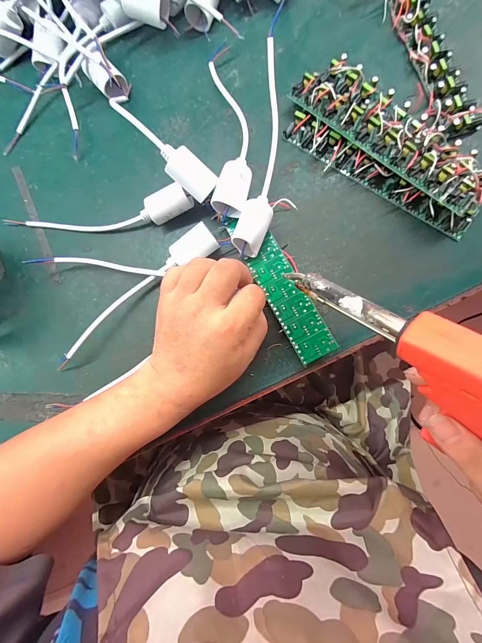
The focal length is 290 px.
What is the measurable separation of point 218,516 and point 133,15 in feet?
1.650

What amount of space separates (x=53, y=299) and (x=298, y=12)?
413 millimetres

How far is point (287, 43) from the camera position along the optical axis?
1.040ft

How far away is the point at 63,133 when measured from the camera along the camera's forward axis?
0.330m

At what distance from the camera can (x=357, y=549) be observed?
21.4 centimetres

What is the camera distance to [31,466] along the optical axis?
0.217 m

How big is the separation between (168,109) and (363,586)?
456 mm

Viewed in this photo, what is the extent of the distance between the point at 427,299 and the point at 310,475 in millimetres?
202

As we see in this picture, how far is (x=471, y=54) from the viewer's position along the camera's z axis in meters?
0.299

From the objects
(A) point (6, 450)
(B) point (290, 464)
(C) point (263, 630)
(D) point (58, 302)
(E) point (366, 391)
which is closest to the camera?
(C) point (263, 630)

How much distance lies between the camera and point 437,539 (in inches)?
8.21

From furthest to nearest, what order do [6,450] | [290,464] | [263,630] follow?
1. [290,464]
2. [6,450]
3. [263,630]

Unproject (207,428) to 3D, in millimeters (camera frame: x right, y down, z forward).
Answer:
(-41, 132, 358)

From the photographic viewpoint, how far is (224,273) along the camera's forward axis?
8.72 inches

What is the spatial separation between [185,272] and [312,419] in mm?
255

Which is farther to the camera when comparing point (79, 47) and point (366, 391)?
point (366, 391)

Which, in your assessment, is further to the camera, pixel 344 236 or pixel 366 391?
pixel 366 391

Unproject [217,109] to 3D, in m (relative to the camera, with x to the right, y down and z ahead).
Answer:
(-0.026, -0.231, 0.317)

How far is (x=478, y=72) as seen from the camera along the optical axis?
297 millimetres

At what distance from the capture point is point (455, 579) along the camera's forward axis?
7.37 inches

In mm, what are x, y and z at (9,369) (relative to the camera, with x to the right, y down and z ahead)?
(-249, 51, 311)

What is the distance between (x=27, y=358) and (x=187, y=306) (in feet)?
0.698

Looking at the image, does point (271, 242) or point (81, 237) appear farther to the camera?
point (81, 237)
